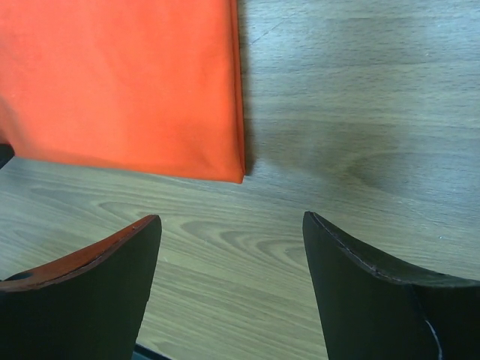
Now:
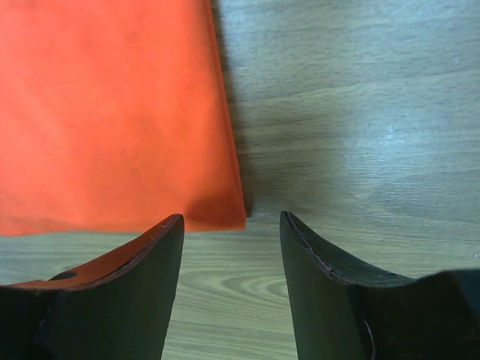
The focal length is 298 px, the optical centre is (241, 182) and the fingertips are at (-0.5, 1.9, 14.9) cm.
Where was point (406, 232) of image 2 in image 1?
[379, 207]
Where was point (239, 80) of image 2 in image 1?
[253, 56]
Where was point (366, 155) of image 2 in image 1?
[349, 130]
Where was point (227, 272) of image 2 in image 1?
[225, 225]
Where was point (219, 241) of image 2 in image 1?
[222, 195]
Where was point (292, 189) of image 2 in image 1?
[284, 154]
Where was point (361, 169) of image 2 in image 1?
[344, 143]
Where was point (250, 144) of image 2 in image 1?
[255, 110]
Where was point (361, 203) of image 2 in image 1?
[341, 174]
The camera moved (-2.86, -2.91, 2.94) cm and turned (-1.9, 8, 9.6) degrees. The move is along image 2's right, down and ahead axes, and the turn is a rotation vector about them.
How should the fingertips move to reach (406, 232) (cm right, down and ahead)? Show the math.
Same point in image 1: (379, 207)
Lens distortion: small
Corrected for the turn = (379, 207) rotated by (1.9, -8, -9.6) degrees = (333, 177)
Shift in x = 333 - 406 = -73 px
Pixels from centre = 333 - 241 = 92 px
Depth = (focal length * move right - pixels from centre * move ahead) / shift = (298 * (-2.86) - 92 * 2.94) / (-73) = (-852.28 - 270.48) / (-73) = -1122.76 / (-73) = 15.4 cm
Right of the camera = (x - centre x) * depth / focal length = (406 - 241) * 15.4 / 298 = 8.5 cm
Down from the camera = (y - centre y) * depth / focal length = (232 - 182) * 15.4 / 298 = 2.6 cm
From the fingertips = (right, down, depth) - fingertips = (8.5, 2.6, 15.4) - (-0.5, 1.9, 14.9) = (9.0, 0.7, 0.5) cm
Between the fingers? no
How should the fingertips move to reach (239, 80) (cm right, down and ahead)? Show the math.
Same point in image 1: (253, 56)
Lens distortion: small
Corrected for the turn = (253, 56) rotated by (1.9, -8, -9.6) degrees = (189, 46)
Shift in x = 189 - 239 = -50 px
Pixels from centre = 189 - 241 = -52 px
Depth = (focal length * move right - pixels from centre * move ahead) / shift = (298 * (-2.86) - (-52) * 2.94) / (-50) = (-852.28 - (-152.88)) / (-50) = -699.4 / (-50) = 14.0 cm
Right of the camera = (x - centre x) * depth / focal length = (239 - 241) * 14.0 / 298 = -0.1 cm
Down from the camera = (y - centre y) * depth / focal length = (80 - 182) * 14.0 / 298 = -4.8 cm
From the fingertips = (right, down, depth) - fingertips = (-0.1, -4.8, 14.0) - (-0.5, 1.9, 14.9) = (0.4, -6.7, -0.9) cm
Between the fingers? no
